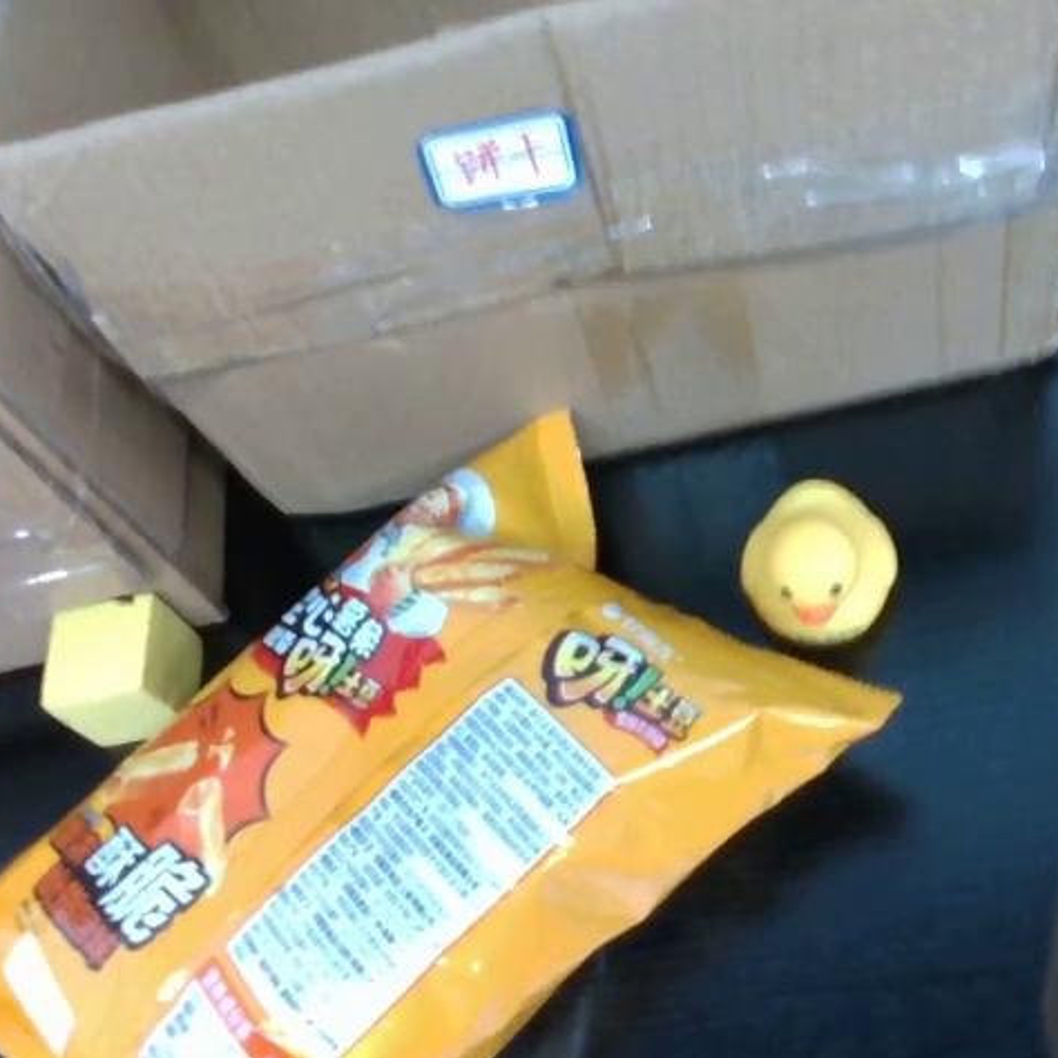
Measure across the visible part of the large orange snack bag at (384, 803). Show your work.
Physical span ≈ 13.2 cm
Endpoints: (250, 651), (550, 993)
Span in the image = √((550 - 250)² + (993 - 651)²) = 455 px
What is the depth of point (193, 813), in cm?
37.3
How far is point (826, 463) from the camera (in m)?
0.460
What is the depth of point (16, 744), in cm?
47.0
